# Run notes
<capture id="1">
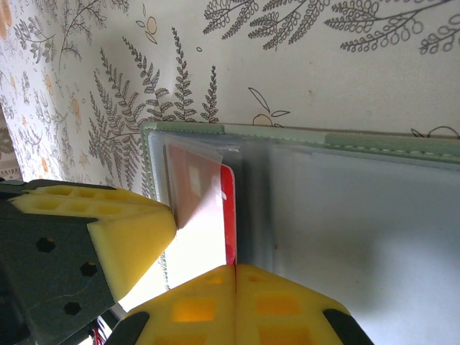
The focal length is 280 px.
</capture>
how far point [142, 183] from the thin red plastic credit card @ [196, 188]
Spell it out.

sixty millimetres

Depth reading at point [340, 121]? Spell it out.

eighty millimetres

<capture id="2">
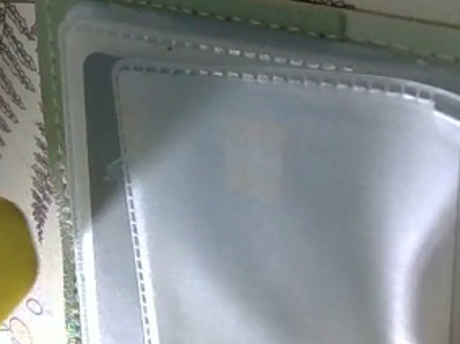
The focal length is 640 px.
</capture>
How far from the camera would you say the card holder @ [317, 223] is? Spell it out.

ninety-one millimetres

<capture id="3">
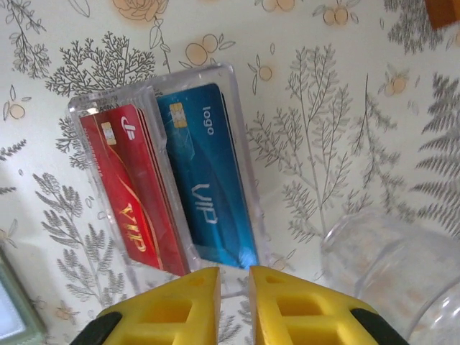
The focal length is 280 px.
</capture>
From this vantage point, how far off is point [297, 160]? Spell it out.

one hundred eighty-seven millimetres

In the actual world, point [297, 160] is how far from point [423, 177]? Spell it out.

one hundred three millimetres

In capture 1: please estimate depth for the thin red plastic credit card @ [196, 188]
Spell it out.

one hundred twenty-seven millimetres

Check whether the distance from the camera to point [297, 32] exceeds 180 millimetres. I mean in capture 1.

nope

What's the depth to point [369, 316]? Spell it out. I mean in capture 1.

eighty-nine millimetres

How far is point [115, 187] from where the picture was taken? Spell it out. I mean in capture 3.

one hundred forty-six millimetres

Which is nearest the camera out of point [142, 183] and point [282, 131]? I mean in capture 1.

point [282, 131]

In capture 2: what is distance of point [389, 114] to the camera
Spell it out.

seventy-nine millimetres

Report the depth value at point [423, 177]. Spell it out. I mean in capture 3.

two hundred nine millimetres

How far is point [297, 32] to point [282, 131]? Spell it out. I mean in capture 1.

thirty millimetres

